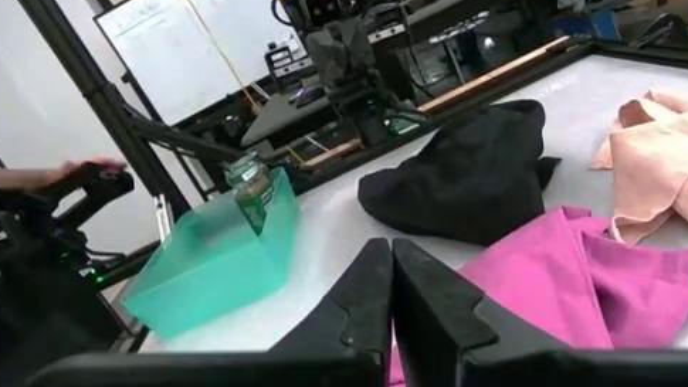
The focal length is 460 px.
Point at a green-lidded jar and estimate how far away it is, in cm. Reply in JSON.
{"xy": [248, 179], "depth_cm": 62.4}
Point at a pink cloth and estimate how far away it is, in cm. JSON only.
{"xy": [607, 292], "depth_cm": 27.2}
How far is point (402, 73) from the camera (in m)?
1.108
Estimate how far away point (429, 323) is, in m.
0.072
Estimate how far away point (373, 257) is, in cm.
9.3
